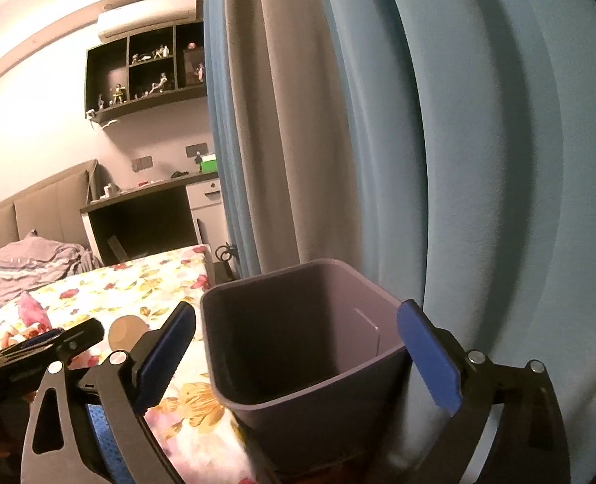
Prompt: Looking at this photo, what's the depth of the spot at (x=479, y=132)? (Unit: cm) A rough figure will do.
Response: Roughly 13 centimetres from the viewpoint.

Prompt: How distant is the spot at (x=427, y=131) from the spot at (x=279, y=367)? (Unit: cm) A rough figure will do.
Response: Straight line: 45 centimetres.

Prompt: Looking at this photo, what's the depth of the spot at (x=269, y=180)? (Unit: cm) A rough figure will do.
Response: Looks like 47 centimetres.

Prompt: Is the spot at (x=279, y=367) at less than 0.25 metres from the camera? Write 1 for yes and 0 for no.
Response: 0

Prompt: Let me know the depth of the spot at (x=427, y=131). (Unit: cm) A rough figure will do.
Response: Somewhere near 17 centimetres.

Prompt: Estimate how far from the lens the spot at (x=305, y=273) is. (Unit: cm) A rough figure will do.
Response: Around 42 centimetres.

